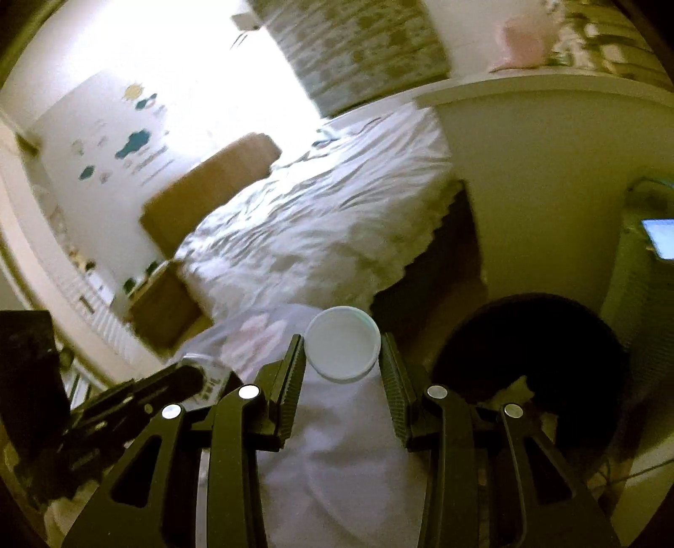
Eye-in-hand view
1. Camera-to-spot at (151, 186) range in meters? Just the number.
1.83
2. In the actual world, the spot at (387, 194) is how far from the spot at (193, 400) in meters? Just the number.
0.77
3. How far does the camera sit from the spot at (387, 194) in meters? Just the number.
0.77
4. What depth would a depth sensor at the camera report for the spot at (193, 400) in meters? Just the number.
0.13
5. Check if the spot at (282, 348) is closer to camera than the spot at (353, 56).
Yes
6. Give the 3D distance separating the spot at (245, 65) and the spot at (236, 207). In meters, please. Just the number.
1.51
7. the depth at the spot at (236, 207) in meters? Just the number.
1.99
